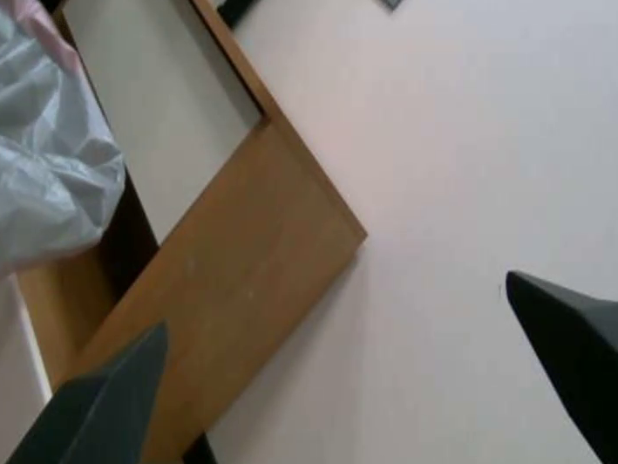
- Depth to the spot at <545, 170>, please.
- 61.3 cm.
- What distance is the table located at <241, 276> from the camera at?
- 53.1 cm.
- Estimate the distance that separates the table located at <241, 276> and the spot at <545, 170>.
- 44.8 cm.
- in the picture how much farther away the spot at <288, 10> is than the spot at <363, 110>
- 11.7 cm.
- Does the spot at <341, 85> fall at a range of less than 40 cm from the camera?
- No.
